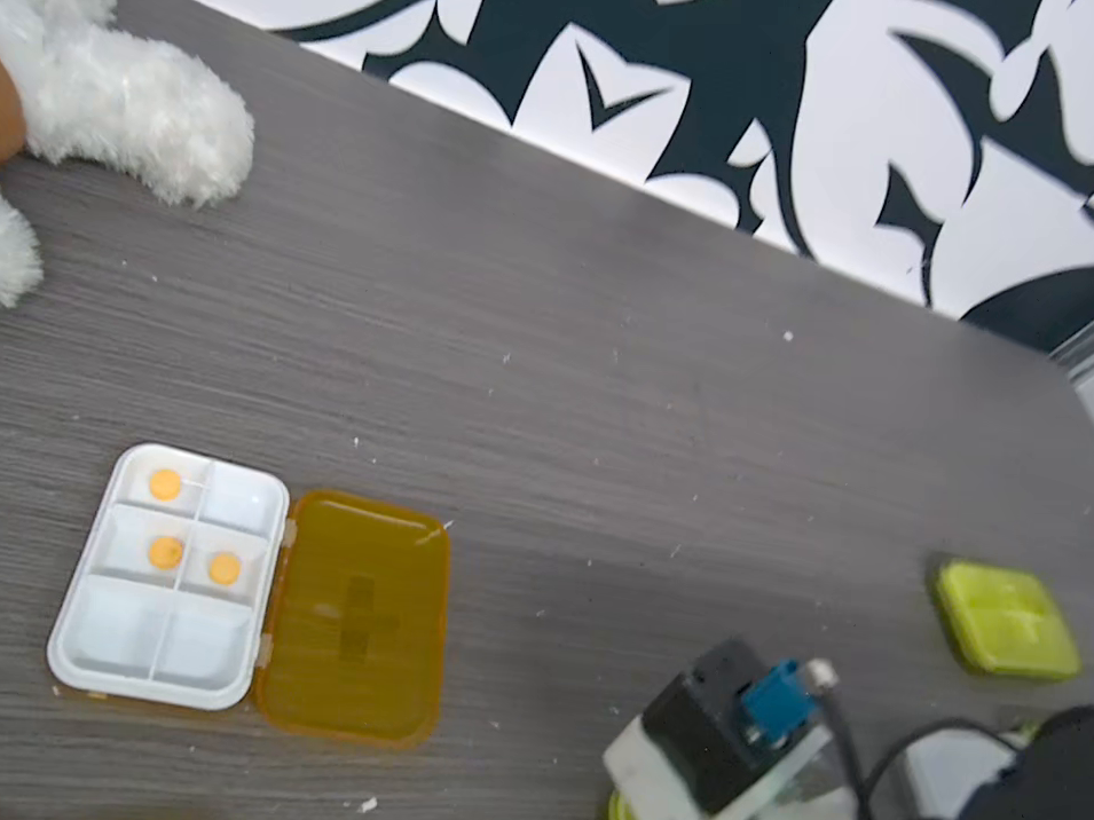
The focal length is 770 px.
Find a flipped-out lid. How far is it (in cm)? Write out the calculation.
Position in the image: (351, 667)
Opposite edges: (340, 738), (378, 501)
Span in pixels = √((378 - 340)² + (738 - 501)²) = 240 px
Real span ≈ 9.9 cm
Depth = focal length · real span / span in pixels = 770 · 9.9 / 240 = 31.8 cm
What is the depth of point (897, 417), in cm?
60.5
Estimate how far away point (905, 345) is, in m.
0.68
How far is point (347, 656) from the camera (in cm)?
31.1
